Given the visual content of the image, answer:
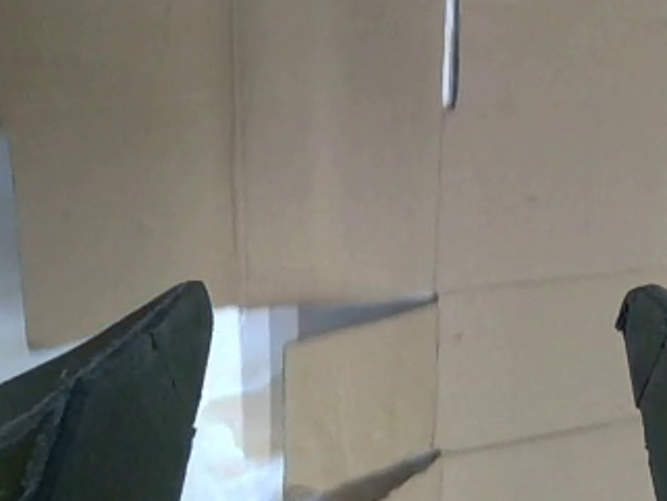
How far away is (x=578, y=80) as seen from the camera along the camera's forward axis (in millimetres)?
254

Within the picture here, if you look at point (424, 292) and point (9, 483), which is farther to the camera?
point (424, 292)

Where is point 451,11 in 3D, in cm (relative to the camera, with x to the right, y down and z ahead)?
(3.5, -7.1, 23.7)

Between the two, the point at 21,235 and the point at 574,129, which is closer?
the point at 21,235

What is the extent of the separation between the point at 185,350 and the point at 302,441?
0.140m

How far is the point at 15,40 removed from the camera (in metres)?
0.212

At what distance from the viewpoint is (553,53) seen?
24.9 centimetres

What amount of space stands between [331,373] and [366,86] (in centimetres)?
9.2

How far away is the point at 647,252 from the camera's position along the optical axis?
0.926 feet

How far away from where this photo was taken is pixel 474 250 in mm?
264

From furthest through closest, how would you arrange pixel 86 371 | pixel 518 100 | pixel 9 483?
pixel 518 100 > pixel 86 371 > pixel 9 483

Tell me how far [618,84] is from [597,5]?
27 mm

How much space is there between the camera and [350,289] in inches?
10.12

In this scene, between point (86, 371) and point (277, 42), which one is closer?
point (86, 371)

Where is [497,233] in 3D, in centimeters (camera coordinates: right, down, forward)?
(5.4, -0.6, 26.4)

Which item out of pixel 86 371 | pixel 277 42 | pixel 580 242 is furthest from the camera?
pixel 580 242

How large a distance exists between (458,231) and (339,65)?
67 millimetres

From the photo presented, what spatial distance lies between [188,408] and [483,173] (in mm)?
146

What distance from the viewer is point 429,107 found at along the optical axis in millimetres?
244

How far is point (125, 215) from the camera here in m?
0.233

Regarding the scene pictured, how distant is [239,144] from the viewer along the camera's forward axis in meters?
0.234

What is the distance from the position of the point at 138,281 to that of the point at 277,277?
4.0cm

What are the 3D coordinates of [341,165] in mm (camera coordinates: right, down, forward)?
(3, -26, 244)
